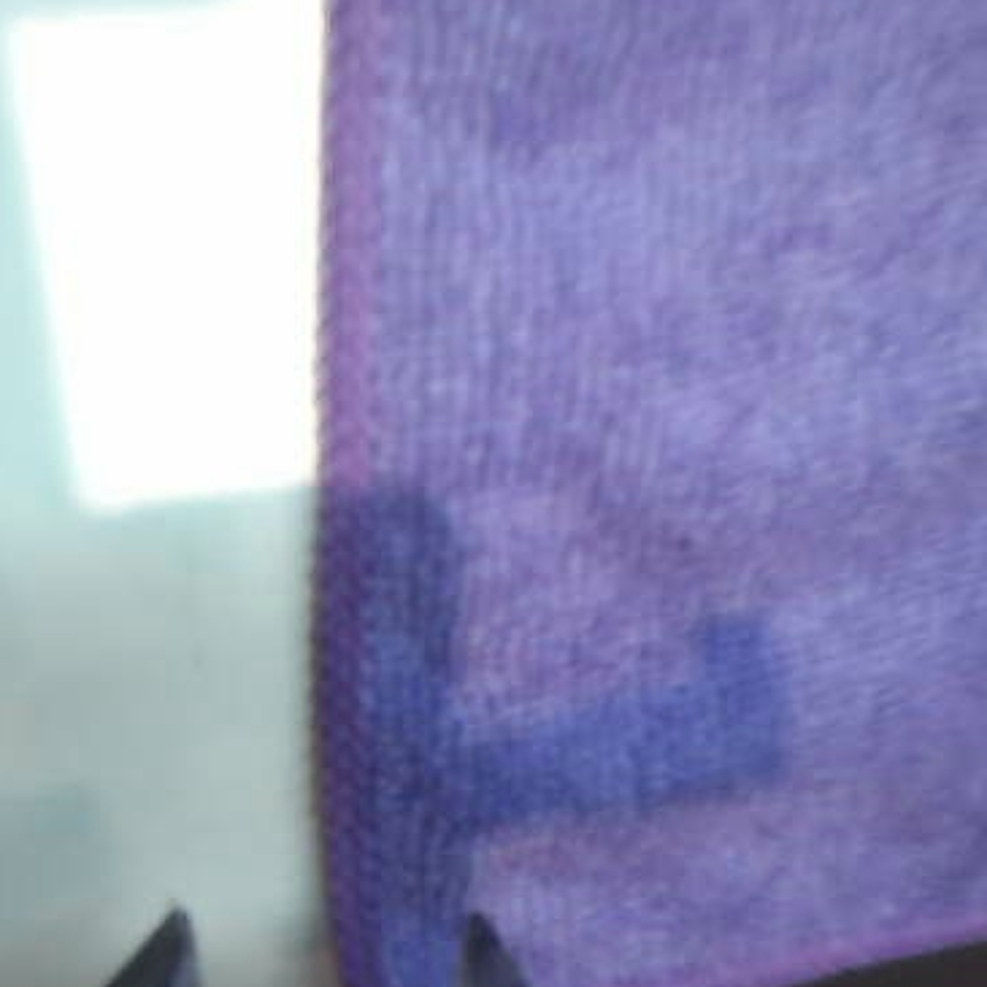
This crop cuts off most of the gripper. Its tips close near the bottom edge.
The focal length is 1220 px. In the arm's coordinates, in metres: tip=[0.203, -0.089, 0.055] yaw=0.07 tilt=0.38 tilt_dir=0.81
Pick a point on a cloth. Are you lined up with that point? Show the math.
Cloth: at (807, 539)
Where the gripper would land: (268, 759)
Offset right in the image ≈ 0.060 m
Offset up in the image ≈ 0.021 m
Image right, in the arm's axes = (cos(yaw), sin(yaw)) = (cos(0.07), sin(0.07)) = (0.998, 0.070)
Image up, in the arm's axes = (-sin(yaw), cos(yaw)) = (-0.070, 0.998)
Move = offset right × image right + offset up × image up = 0.060 × (0.998, 0.070) + 0.021 × (-0.070, 0.998) = (0.058, 0.025) m
Target = tip + move = (0.203, -0.089) + (0.058, 0.025) = (0.261, -0.064) m
Length of the move = √(0.058² + 0.025²) = 0.063 m
Lined up (within 0.02 m)? 0.063 ≥ 0.02, so no
